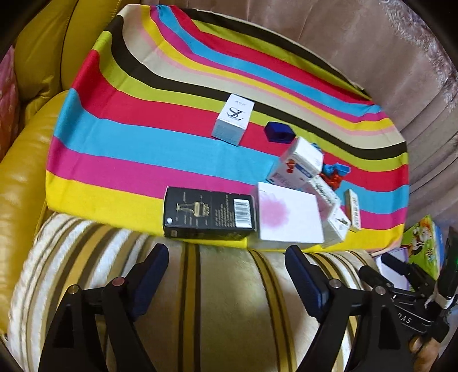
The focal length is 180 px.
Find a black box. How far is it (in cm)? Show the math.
Position in the image: (209, 216)
Edge pixels: (163, 212), (255, 215)
Size in pixels = √((255 - 163)² + (215 - 212)²) = 92 px
Actual size ≈ 8.2 cm
Depth = focal length · actual size / size in pixels = 180 · 8.2 / 92 = 16.0 cm
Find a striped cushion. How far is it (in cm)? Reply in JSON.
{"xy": [223, 300], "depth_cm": 10.7}
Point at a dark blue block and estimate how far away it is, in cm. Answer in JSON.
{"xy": [279, 130], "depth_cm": 26.2}
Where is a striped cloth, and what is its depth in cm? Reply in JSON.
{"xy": [143, 149], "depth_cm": 20.2}
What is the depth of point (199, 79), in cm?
31.2
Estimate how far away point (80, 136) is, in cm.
17.0
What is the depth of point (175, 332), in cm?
7.9
